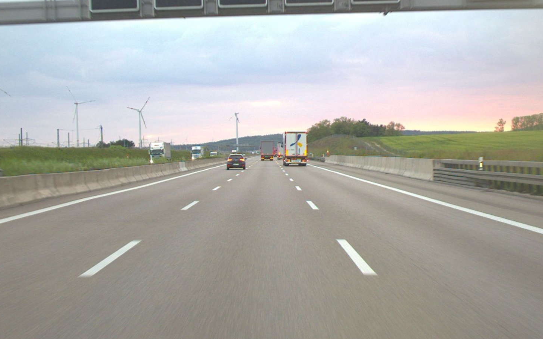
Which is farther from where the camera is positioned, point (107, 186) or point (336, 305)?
point (107, 186)

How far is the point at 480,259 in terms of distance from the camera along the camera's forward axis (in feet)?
63.8

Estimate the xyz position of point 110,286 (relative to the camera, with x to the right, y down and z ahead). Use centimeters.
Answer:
(-197, 142, 1560)

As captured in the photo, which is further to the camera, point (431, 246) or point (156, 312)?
point (431, 246)

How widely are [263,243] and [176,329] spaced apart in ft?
38.6

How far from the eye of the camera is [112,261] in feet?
63.9

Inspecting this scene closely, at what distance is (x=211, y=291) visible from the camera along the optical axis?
1514 centimetres

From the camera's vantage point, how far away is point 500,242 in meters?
23.6

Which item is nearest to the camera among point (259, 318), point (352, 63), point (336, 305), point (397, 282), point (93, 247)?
point (259, 318)

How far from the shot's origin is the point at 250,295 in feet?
48.3

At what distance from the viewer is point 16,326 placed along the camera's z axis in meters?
12.0

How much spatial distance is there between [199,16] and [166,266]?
60.9 feet

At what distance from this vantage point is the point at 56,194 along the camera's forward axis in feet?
135

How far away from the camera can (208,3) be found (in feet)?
119

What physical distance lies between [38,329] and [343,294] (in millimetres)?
4240

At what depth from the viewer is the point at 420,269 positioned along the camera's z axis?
1794cm

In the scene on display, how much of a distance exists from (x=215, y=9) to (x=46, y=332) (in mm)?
25043

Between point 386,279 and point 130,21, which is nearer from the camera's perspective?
point 386,279

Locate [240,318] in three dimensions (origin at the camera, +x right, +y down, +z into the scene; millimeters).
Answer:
(-309, 1465, 12647)

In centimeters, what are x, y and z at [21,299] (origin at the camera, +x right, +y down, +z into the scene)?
(-281, 145, 1434)

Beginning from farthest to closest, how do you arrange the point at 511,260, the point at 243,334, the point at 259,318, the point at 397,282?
the point at 511,260 > the point at 397,282 > the point at 259,318 > the point at 243,334

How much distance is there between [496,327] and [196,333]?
2.82 meters

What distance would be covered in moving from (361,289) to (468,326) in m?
3.50
